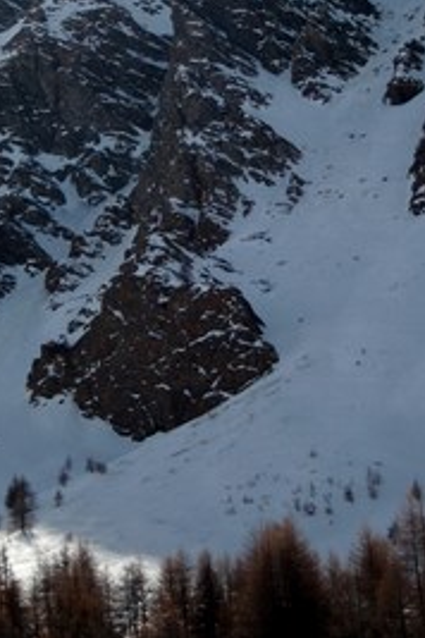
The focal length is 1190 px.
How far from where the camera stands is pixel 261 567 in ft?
209

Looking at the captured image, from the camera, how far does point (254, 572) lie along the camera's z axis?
64046mm

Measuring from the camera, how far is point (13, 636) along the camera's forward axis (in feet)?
241

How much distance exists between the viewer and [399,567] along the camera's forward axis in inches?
2903

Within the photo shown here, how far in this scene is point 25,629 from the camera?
256 ft

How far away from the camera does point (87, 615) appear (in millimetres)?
75552

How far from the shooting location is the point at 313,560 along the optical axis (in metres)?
68.3

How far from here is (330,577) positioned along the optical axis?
81.6 meters
